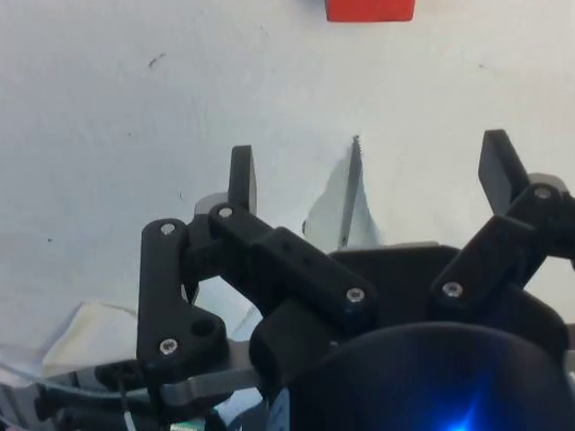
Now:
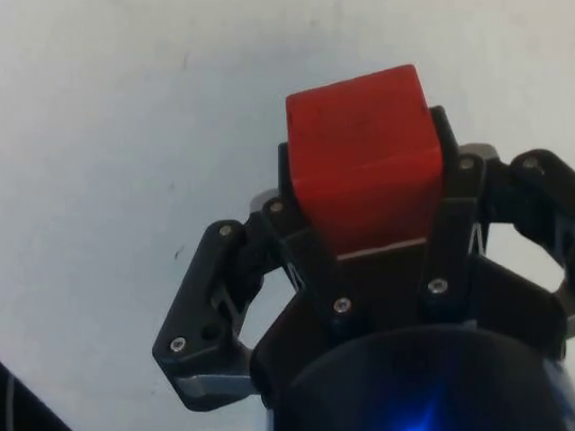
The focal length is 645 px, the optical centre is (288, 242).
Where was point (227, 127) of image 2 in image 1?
out of view
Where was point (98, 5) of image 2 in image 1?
out of view
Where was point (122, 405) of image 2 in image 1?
[5, 249]
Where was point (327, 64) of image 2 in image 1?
out of view
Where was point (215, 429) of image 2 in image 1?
[105, 300]
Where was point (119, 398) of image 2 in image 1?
[5, 239]
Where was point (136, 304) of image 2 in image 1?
[76, 117]
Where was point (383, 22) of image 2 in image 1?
out of view
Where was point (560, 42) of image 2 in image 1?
out of view
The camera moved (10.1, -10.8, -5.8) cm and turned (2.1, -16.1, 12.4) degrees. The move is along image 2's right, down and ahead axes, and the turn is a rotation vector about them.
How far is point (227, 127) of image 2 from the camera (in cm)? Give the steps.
Match in image 1: out of view, so can't triangulate
Depth ≈ 43.2 cm
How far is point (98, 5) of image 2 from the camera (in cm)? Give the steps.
Match in image 1: out of view, so can't triangulate
Depth ≈ 37.8 cm
